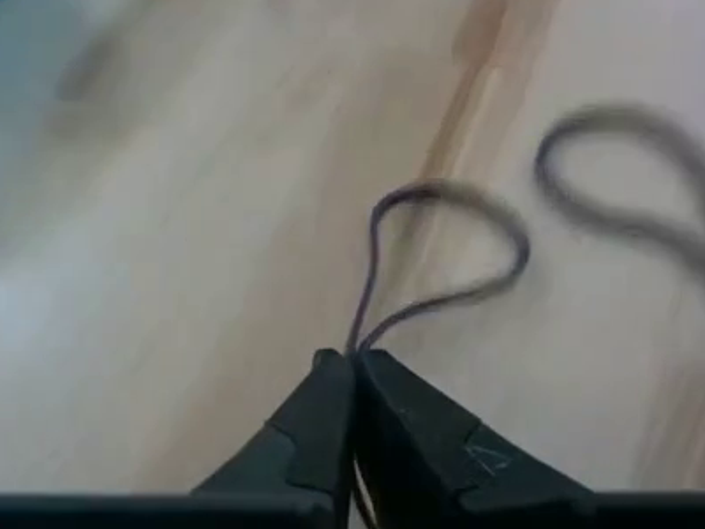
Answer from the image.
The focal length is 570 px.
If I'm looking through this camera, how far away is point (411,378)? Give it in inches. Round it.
~4 in
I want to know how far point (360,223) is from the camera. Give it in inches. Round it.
~5 in
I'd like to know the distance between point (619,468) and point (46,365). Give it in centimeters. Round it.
~12 cm
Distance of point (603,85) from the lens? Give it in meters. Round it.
~0.15 m
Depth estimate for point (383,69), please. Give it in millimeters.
~162 mm
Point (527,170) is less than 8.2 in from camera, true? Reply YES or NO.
YES
